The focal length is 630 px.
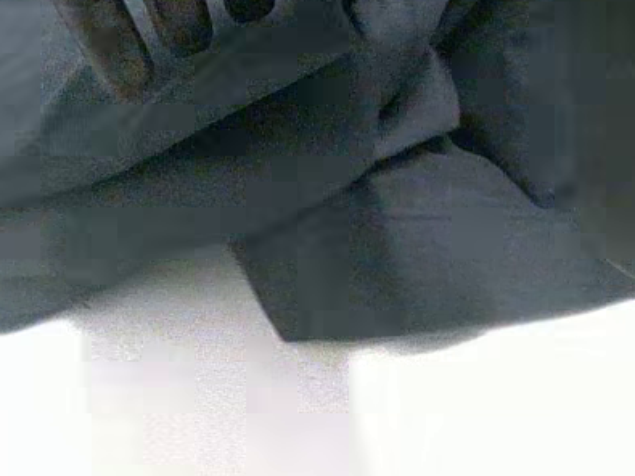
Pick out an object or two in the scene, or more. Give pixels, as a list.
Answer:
- garment (364, 214)

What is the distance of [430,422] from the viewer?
7.34 inches

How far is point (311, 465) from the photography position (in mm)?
179

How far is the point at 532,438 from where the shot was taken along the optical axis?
184mm

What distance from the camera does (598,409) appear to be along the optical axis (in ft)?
0.618

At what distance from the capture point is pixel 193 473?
0.178m

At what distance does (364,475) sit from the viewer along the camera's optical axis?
178 mm

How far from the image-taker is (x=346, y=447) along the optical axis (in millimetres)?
182

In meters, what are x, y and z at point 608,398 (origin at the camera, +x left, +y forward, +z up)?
(-0.088, 0.190, -0.048)

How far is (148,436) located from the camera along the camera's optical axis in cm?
18.3

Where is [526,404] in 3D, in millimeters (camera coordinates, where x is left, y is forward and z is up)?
(-62, 189, -49)
